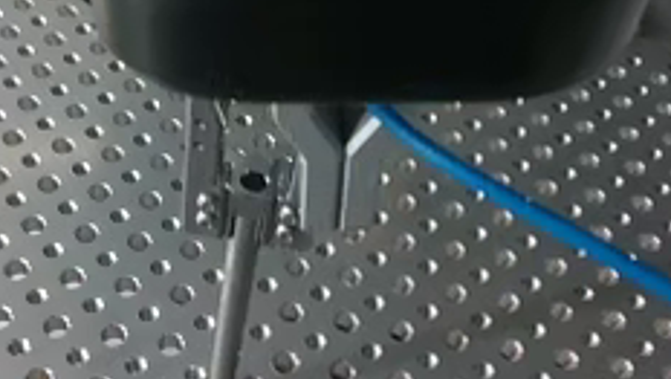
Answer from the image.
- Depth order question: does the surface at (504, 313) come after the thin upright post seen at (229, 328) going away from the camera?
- Yes.
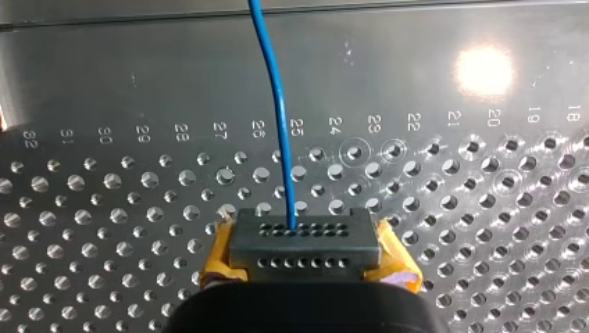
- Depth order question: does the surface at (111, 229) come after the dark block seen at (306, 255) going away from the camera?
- Yes.
